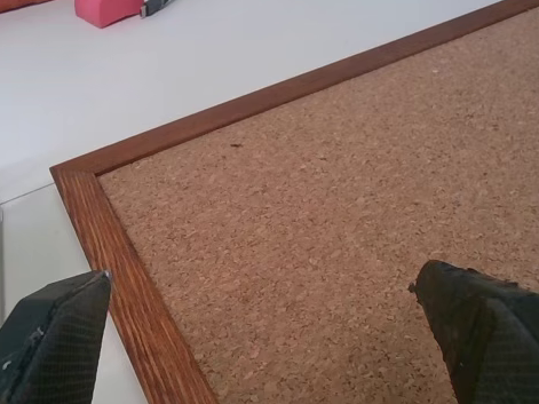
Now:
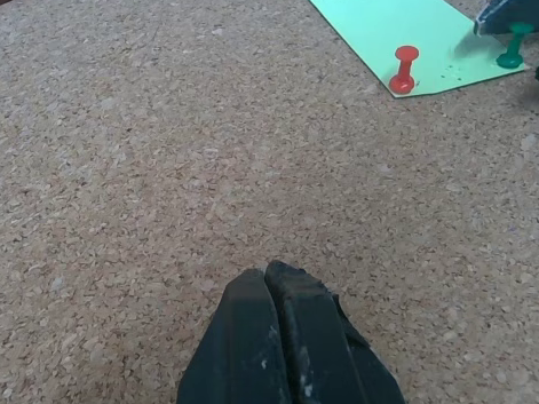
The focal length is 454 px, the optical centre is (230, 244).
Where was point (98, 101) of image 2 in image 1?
[456, 150]
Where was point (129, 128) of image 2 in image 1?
[486, 173]
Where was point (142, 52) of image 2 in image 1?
[483, 119]
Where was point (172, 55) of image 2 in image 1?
[509, 124]
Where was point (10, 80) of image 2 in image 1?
[384, 128]
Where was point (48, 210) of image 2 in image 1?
[435, 218]
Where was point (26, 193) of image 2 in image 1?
[416, 205]
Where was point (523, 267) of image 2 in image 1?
out of view
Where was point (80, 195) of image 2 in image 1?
[457, 212]
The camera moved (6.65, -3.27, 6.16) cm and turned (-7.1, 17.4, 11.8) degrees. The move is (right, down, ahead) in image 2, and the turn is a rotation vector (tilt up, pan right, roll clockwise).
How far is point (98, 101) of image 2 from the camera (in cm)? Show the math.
In image 1: (456, 150)
Lens distortion: small
With the camera's turn undone = (456, 150) rotated by (7.1, -17.4, -11.8) degrees = (281, 72)
Disparity in x = 281 - 98 = 183 px
Pixels from centre = 281 - 230 = 51 px
Depth = (focal length * move right - pixels from centre * move ahead) / disparity = (454 * 6.65 - 51 * 6.16) / 183 = (3019.1 - 314.16) / 183 = 2704.94 / 183 = 14.8 cm
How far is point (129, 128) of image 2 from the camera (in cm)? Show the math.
In image 1: (486, 173)
Lens distortion: small
With the camera's turn undone = (486, 173) rotated by (7.1, -17.4, -11.8) degrees = (309, 91)
Disparity in x = 309 - 129 = 180 px
Pixels from centre = 309 - 230 = 79 px
Depth = (focal length * move right - pixels from centre * move ahead) / disparity = (454 * 6.65 - 79 * 6.16) / 180 = (3019.1 - 486.64) / 180 = 2532.46 / 180 = 14.1 cm
